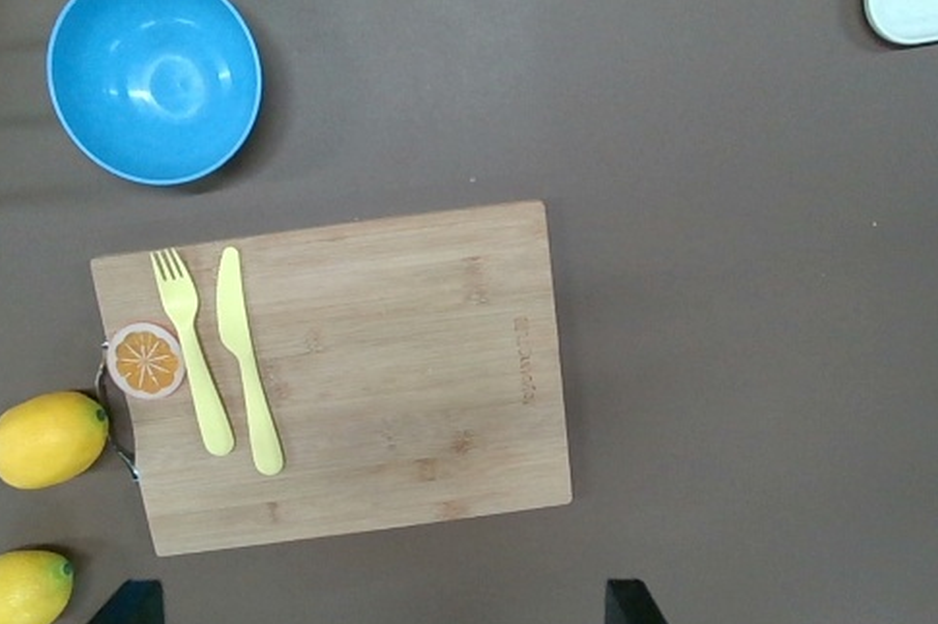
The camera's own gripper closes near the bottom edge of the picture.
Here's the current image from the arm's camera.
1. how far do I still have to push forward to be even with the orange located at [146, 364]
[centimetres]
38 centimetres or so.
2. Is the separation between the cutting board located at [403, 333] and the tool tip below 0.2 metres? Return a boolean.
false
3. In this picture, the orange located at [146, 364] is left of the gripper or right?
From what I can see, left.
